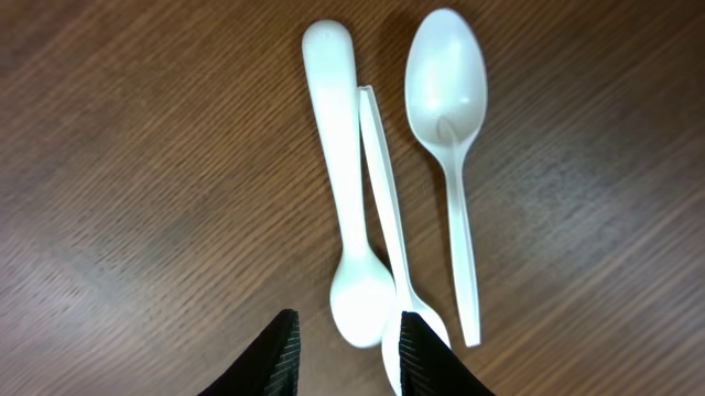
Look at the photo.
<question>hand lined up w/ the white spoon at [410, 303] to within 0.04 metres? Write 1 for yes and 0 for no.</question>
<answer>0</answer>
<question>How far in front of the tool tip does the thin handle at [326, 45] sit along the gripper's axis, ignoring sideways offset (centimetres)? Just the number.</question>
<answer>9.6</answer>
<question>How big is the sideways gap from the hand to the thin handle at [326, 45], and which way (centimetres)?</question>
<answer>1.0 to the left</answer>
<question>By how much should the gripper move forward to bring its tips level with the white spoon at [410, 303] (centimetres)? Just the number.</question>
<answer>7.2</answer>
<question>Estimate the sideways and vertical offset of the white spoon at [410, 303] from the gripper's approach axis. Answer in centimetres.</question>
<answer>3.1 to the right and 5.4 down</answer>
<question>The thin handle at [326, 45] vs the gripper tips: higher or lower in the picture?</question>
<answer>higher</answer>
